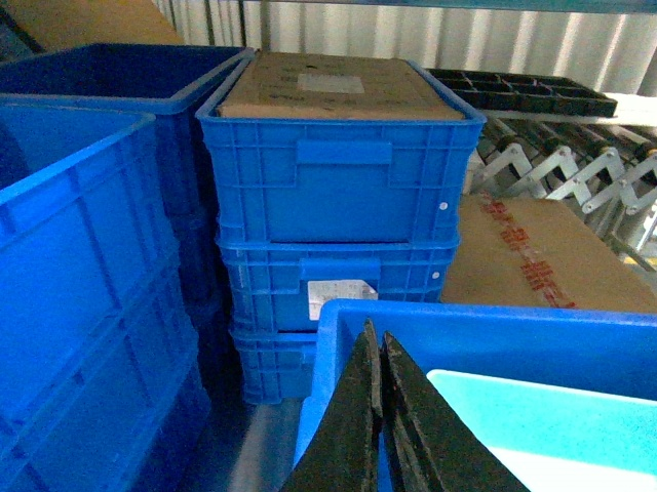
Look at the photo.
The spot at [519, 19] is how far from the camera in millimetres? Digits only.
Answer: 1343
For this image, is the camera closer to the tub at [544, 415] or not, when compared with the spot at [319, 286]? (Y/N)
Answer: Y.
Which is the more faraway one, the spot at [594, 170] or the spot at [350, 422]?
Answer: spot at [594, 170]
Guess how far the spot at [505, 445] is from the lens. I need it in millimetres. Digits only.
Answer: 449
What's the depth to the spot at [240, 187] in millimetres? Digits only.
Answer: 482
